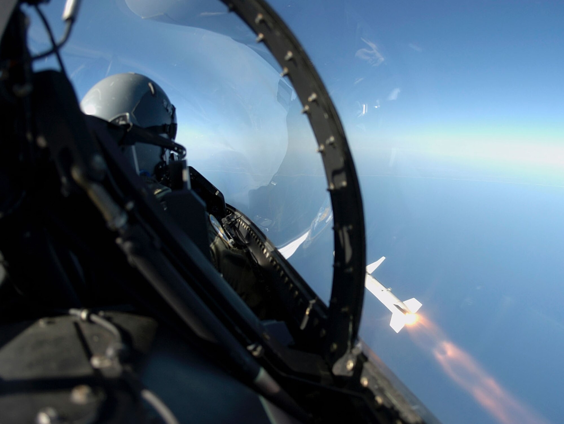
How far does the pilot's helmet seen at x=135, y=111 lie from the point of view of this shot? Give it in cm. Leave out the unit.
106.1
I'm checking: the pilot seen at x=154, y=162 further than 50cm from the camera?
yes
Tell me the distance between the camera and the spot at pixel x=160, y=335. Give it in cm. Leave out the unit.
52.6
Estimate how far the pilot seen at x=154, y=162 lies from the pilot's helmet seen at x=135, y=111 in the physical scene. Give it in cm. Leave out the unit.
15.6
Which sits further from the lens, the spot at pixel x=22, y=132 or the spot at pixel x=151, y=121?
spot at pixel x=151, y=121
